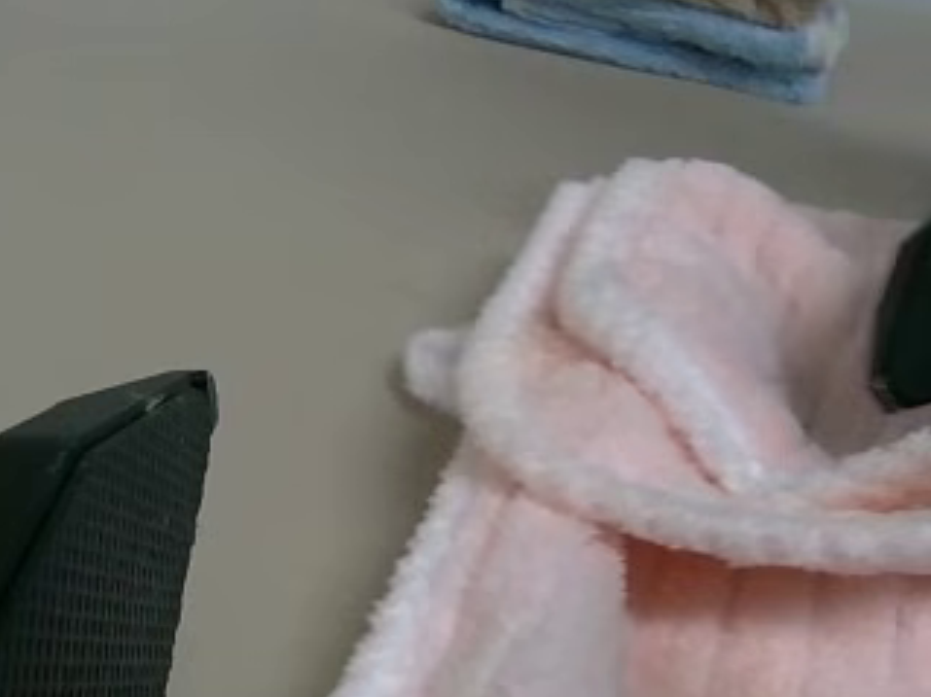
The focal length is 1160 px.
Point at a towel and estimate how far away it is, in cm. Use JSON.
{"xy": [628, 27], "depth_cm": 45.5}
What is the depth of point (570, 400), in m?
0.18
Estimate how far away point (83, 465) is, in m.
0.08
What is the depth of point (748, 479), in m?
0.17
